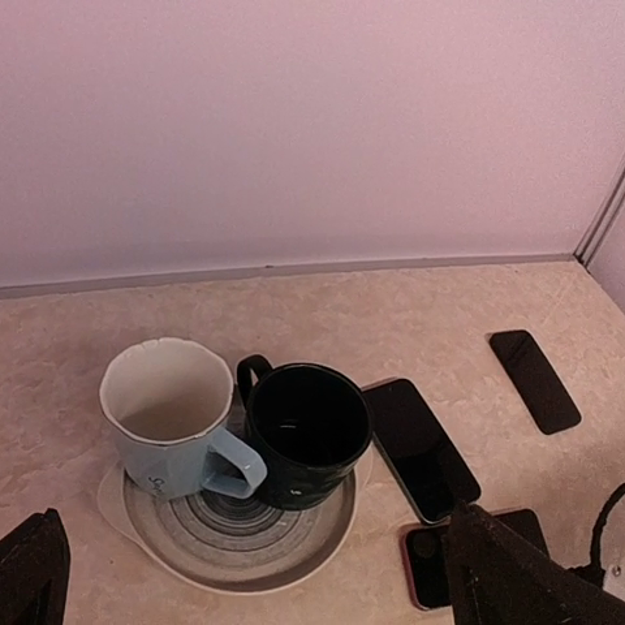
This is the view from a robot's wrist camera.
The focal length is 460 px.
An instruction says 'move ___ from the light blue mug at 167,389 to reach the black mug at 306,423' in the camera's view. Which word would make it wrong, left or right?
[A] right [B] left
[B]
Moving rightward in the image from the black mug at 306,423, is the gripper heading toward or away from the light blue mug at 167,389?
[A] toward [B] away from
[B]
